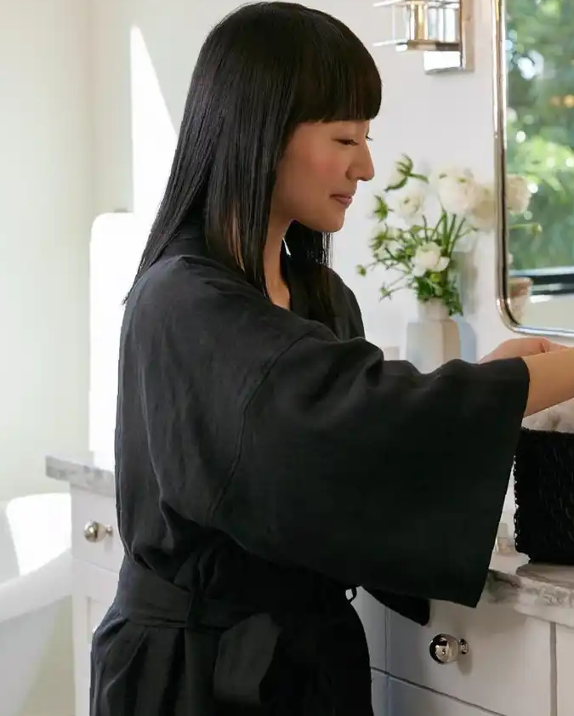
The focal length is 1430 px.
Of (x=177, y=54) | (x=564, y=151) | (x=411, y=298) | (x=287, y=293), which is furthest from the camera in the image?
(x=177, y=54)

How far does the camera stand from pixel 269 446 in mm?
1293

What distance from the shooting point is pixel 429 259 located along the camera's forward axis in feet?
6.94

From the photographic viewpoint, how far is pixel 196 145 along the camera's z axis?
1.50 m

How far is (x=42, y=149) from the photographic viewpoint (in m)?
3.22

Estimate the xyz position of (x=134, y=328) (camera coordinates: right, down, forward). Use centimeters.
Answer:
(-15, -3, 143)

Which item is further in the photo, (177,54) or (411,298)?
(177,54)

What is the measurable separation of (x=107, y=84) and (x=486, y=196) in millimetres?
1386

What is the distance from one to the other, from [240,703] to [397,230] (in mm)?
988

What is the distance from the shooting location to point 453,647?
1499 millimetres

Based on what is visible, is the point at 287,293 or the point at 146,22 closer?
the point at 287,293

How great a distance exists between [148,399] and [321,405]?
20 cm

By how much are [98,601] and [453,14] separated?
1033 mm

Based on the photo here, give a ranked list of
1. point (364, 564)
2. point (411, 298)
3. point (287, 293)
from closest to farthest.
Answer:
point (364, 564) → point (287, 293) → point (411, 298)

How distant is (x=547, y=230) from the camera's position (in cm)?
199

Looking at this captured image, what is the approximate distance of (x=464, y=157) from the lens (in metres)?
2.19

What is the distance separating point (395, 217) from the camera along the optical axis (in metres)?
2.38

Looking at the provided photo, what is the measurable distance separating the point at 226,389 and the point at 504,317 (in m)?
0.85

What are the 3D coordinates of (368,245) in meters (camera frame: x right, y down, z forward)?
(0.14, -0.19, 2.42)

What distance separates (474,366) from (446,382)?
0.14 ft

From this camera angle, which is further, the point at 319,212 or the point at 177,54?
the point at 177,54

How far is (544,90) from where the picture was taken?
6.50ft

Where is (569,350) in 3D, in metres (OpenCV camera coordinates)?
(0.28, -0.01, 1.40)
